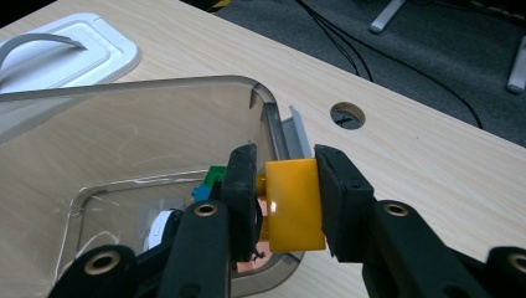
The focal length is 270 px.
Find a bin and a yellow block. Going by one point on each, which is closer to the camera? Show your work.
Bin: at (125, 124), depth ≈ 24.5 cm
Yellow block: at (294, 211), depth ≈ 9.3 cm
Depths: 9.3 < 24.5
Closer: yellow block
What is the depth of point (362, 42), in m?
1.51
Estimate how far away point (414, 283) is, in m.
0.05
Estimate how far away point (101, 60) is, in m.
0.40
